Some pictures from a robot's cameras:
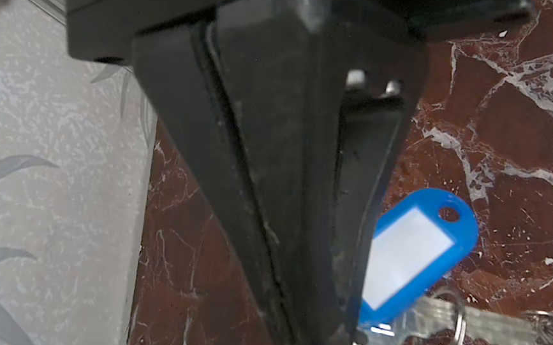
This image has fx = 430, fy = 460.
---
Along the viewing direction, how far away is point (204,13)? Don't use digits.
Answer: Eight centimetres.
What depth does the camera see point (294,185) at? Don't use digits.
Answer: Eight centimetres.
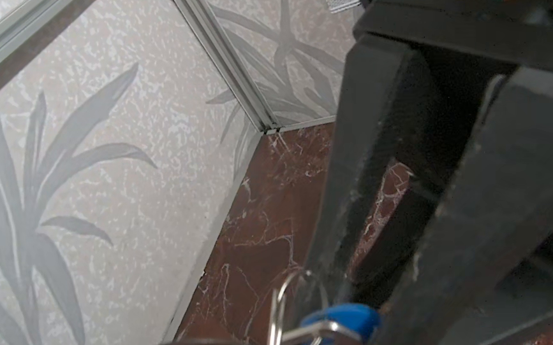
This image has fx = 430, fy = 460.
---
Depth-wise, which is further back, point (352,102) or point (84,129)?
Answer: Point (84,129).
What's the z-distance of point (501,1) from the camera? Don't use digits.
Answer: Nine centimetres.
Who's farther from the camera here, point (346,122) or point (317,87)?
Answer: Point (317,87).
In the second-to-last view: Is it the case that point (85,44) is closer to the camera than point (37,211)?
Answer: Yes.
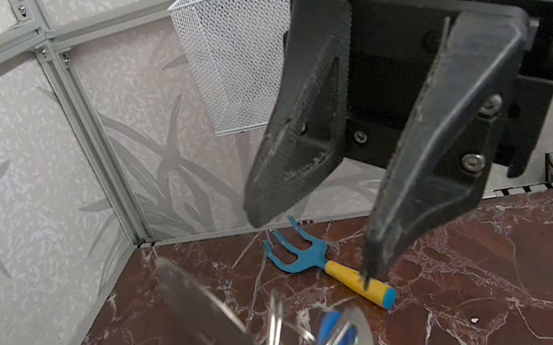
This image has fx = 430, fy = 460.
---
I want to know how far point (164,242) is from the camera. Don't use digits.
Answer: Seventy-nine centimetres.
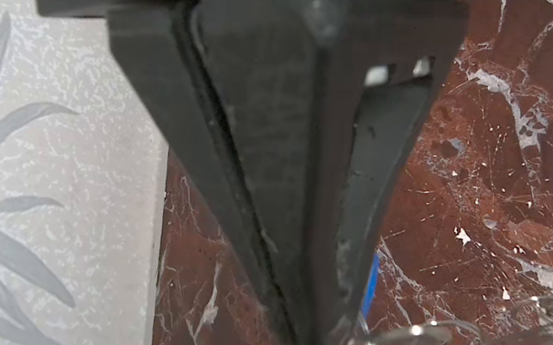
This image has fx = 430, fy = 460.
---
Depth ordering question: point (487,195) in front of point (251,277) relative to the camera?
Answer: No.
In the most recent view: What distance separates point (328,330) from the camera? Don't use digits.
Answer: Nine centimetres.
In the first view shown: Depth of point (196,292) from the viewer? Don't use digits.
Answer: Fifty-four centimetres.
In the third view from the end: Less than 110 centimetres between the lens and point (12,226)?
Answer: Yes.
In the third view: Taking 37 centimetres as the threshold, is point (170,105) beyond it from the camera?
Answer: Yes.
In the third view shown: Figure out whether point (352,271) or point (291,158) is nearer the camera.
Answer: Point (291,158).
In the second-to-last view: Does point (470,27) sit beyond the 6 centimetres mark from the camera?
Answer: Yes.
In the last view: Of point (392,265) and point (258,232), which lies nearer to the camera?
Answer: Point (258,232).
